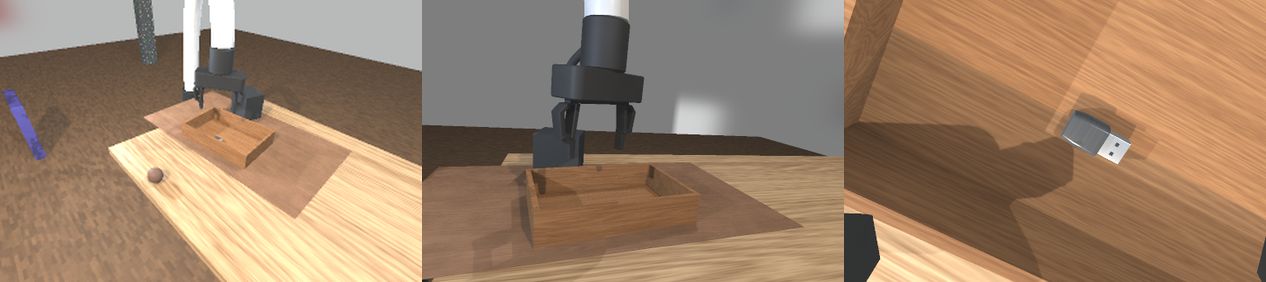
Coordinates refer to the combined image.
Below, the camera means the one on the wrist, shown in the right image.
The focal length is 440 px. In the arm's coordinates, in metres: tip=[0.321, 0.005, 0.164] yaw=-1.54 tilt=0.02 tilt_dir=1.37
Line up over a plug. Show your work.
Plug: at (1094, 137)
Spot straight below the gripper: (1075, 106)
Error right in the picture ≈ 0.009 m
Error up in the picture ≈ -0.012 m
Picture right, in the arm's axes = (cos(yaw), sin(yaw)) = (cos(-1.54), sin(-1.54)) = (0.031, -1.000)
Picture up, in the arm's axes = (-sin(yaw), cos(yaw)) = (1.000, 0.031)
Move = error right × picture right + error up × picture up = 0.009 × (0.031, -1.000) + (-0.012) × (1.000, 0.031) = (-0.012, -0.009) m
Goal = tip + move = (0.321, 0.005) + (-0.012, -0.009) = (0.309, -0.004) m
Distance to move = √((-0.012)² + (-0.009)²) = 0.015 m
Lined up before the move (within 0.02 m)? 0.015 < 0.02, so yes
